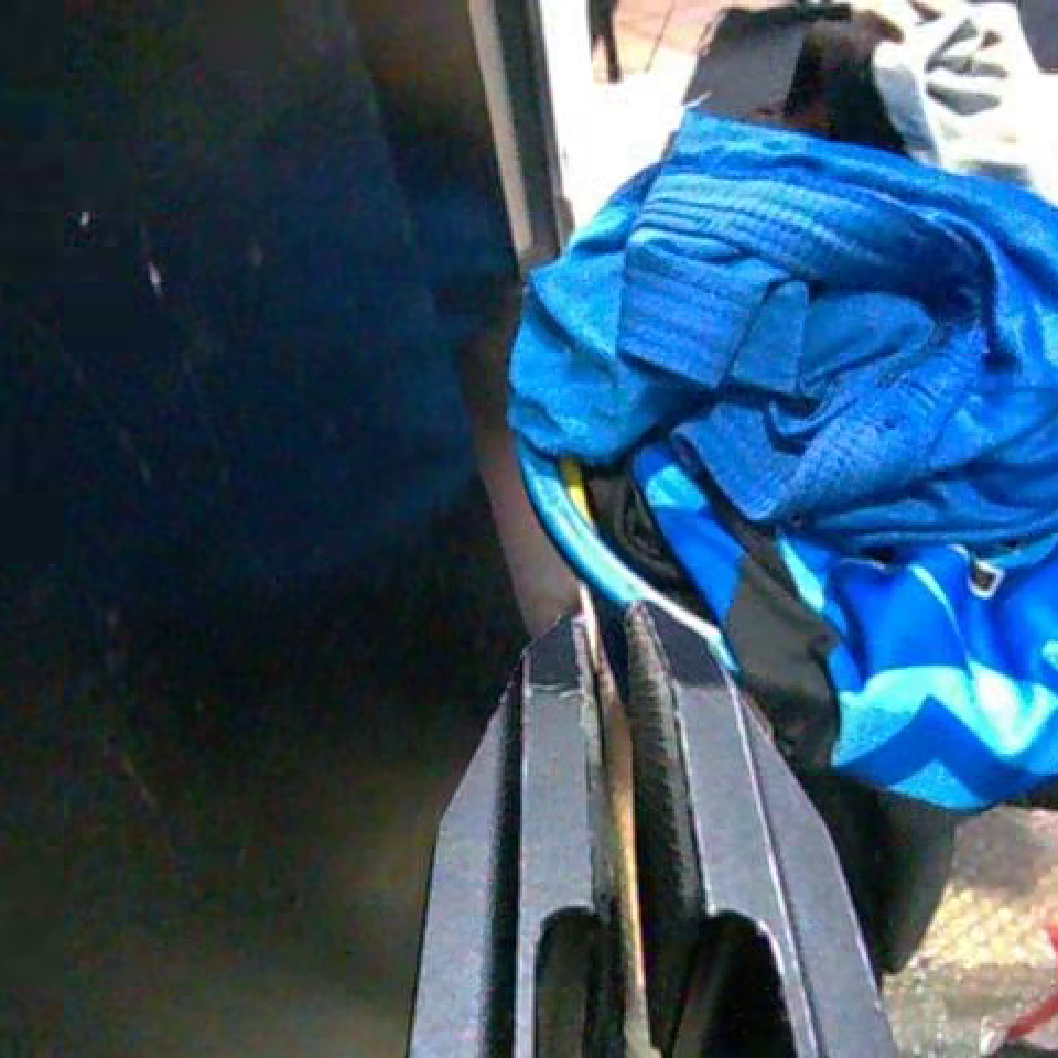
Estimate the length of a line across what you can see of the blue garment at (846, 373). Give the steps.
Actual size: about 13.8 cm
Edge pixels: (807, 531), (901, 160)
Size in the image = sqrt((901 - 807)^2 + (531 - 160)^2) = 383 px
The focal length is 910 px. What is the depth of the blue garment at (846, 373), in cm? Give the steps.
Depth = focal length * actual size / size in the image = 910 * 13.8 / 383 = 32.8 cm
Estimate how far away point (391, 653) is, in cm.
30.7
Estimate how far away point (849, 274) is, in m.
0.325
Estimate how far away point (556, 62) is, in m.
1.188
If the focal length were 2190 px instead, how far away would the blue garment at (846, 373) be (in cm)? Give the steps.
Depth = focal length * actual size / size in the image = 2190 * 13.8 / 383 = 78.9 cm
